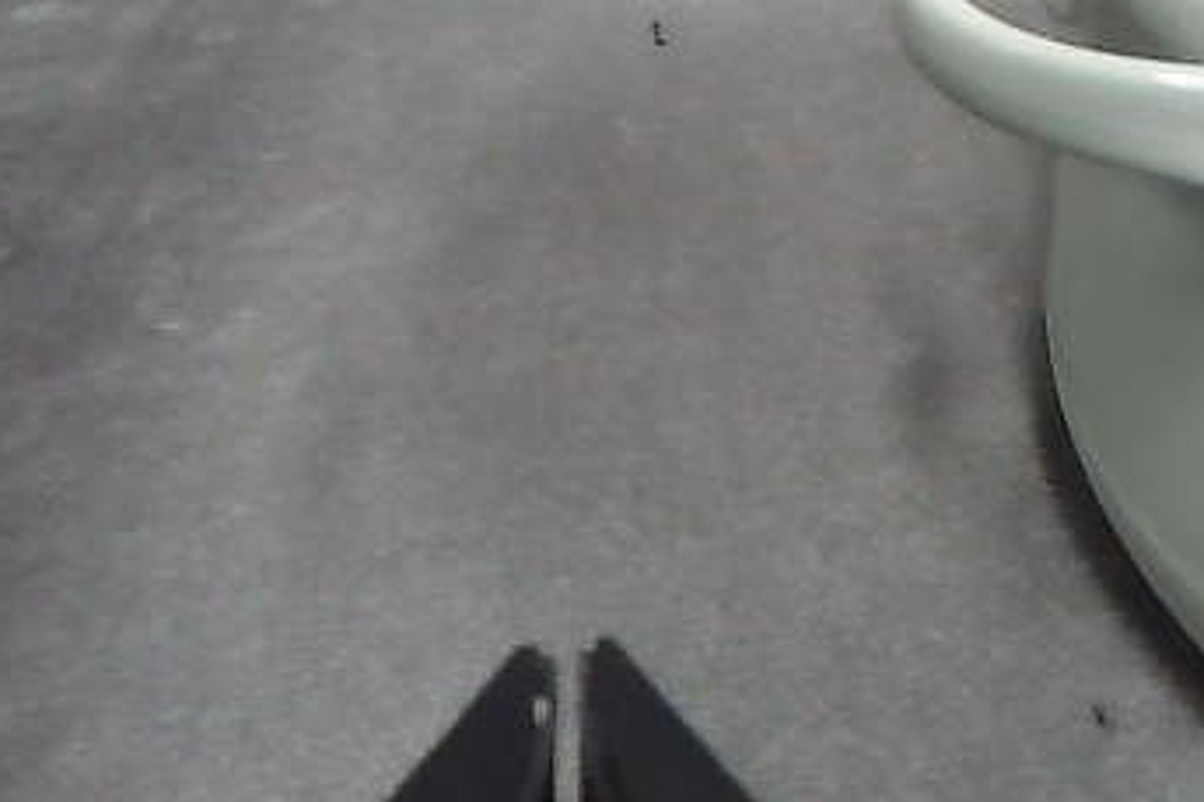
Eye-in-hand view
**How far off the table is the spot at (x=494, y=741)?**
About 13.8 cm

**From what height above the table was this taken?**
About 21.0 cm

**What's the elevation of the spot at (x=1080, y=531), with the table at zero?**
About 0.0 cm

